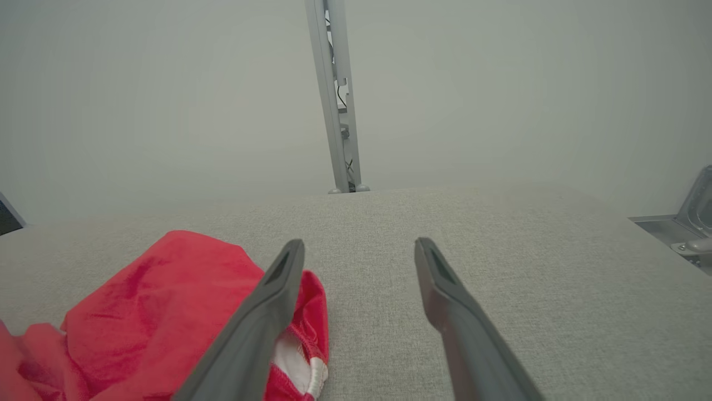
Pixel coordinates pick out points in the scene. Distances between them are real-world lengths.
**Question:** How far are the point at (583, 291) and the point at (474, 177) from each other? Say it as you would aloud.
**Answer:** Fifty-four centimetres.

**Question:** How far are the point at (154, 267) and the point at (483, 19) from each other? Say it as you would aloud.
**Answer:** Seventy-one centimetres.

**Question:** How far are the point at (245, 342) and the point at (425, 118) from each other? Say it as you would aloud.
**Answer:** Sixty-eight centimetres.

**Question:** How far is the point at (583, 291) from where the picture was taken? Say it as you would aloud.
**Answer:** Twenty-three centimetres.

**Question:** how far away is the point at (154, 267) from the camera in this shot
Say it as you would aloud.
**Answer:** Twenty-two centimetres.

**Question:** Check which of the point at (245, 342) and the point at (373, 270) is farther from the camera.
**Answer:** The point at (373, 270).

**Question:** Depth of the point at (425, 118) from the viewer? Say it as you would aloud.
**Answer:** Sixty-six centimetres.

